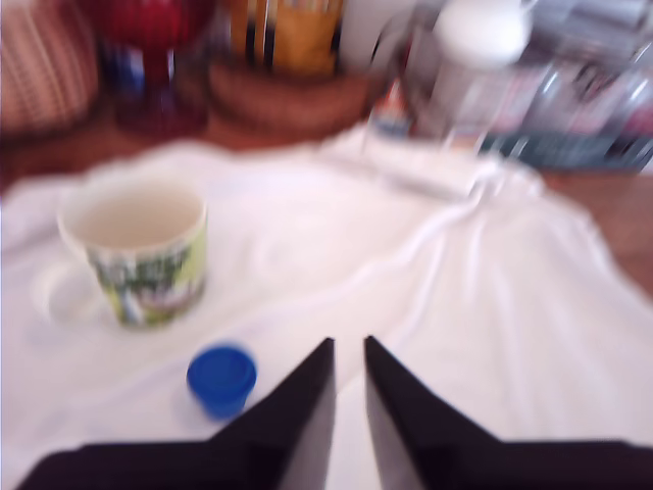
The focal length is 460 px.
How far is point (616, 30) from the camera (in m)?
0.483
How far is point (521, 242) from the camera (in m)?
0.425
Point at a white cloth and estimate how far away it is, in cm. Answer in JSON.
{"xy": [459, 305], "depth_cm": 36.0}
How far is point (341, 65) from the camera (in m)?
0.612
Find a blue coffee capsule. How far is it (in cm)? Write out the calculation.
Location: (220, 380)
Opposite edges: (197, 399), (252, 360)
Span in the image = sqrt((252 - 197)^2 + (399 - 360)^2) = 67 px
Real span ≈ 3.5 cm
Distance = focal length * real span / span in the image = 460 * 3.5 / 67 = 24.0 cm
